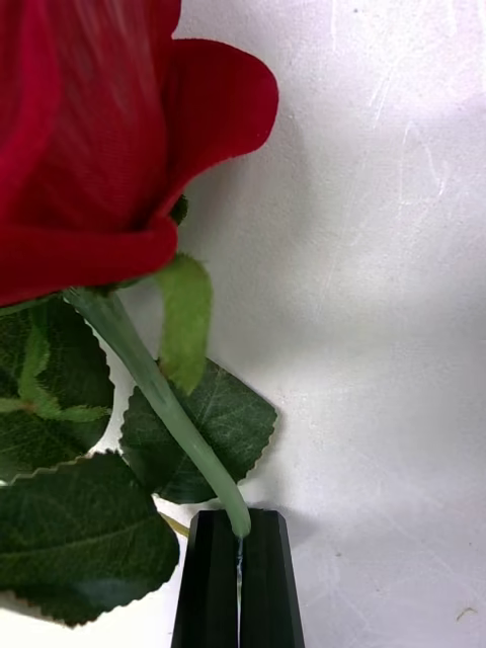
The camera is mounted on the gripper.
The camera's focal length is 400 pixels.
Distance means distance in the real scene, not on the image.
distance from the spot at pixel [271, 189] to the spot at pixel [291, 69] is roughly 0.8 in
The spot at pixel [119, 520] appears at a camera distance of 2.9 in.
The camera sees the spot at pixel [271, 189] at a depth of 3.1 in.
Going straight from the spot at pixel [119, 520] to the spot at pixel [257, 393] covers 1.5 in.
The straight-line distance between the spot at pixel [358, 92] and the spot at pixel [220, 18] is 1.1 in.
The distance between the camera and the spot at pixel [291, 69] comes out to 2.9 in.
